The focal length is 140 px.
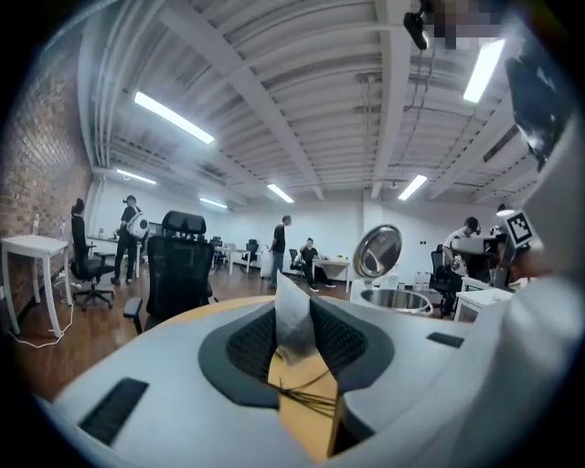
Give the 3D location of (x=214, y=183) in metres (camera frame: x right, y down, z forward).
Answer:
(-2.083, -1.302, 3.273)

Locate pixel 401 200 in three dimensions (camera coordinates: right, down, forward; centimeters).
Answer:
(311.4, -90.1, 329.3)

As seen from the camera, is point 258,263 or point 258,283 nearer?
point 258,283

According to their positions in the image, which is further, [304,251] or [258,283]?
[304,251]

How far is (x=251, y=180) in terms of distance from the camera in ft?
11.298

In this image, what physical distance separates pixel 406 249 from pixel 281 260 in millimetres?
3385

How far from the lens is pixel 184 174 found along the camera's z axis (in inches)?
103.49

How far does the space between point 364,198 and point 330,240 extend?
157.6 centimetres

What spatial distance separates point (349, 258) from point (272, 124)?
11.873 ft

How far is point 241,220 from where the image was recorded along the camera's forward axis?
5.112 metres

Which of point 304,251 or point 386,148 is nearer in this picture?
point 386,148

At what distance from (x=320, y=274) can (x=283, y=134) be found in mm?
3329

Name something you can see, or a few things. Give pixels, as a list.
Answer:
- teapot (398, 299)
- pale tea bag (295, 323)

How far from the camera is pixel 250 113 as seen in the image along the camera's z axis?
1.628 meters

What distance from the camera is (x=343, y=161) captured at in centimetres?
266.1

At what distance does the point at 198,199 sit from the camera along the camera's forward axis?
4.095 meters

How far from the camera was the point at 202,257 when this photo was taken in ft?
3.154

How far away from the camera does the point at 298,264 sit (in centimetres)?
358.7
